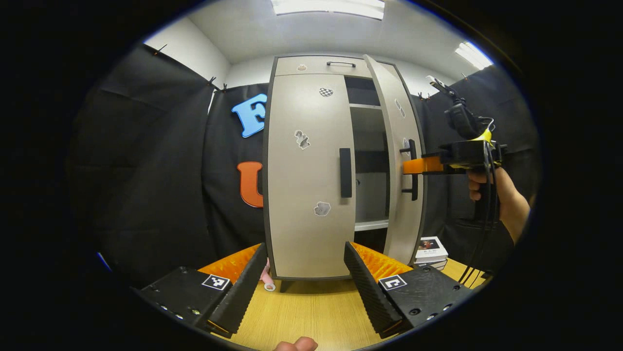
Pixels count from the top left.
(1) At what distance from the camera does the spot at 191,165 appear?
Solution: 67.4 cm
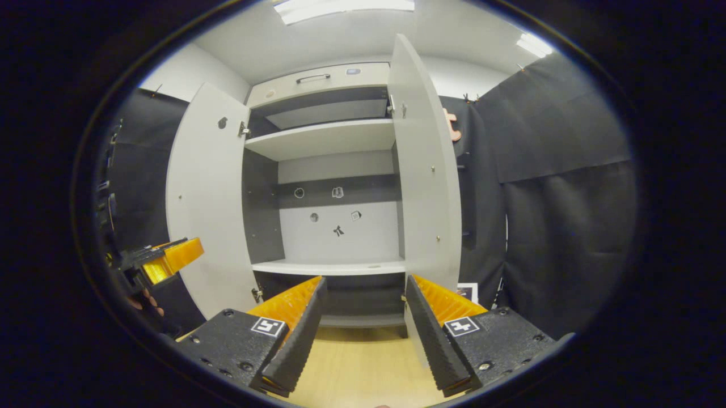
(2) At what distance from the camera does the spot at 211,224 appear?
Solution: 31.2 cm
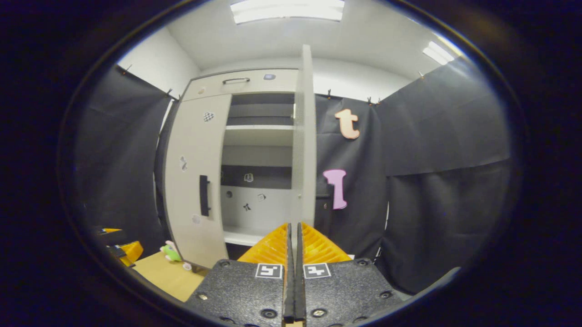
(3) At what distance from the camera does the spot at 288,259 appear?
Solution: 7.9 cm
